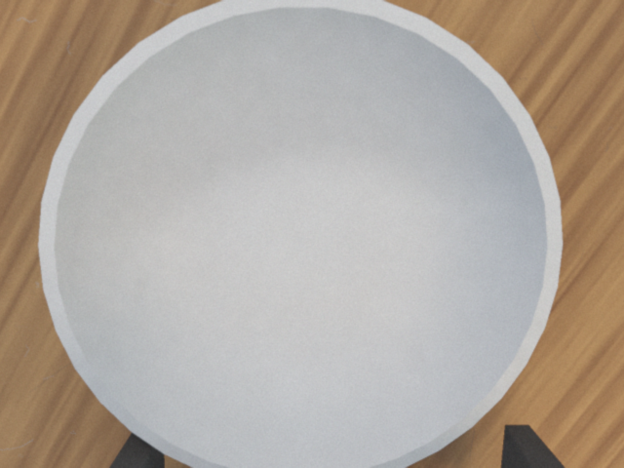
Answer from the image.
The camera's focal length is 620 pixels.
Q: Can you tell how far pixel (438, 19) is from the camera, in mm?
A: 139
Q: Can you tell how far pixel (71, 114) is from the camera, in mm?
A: 141
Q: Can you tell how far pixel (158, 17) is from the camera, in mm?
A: 136
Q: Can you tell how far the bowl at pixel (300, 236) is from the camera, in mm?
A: 147
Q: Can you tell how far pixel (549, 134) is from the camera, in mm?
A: 147
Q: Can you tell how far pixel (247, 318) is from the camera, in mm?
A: 152
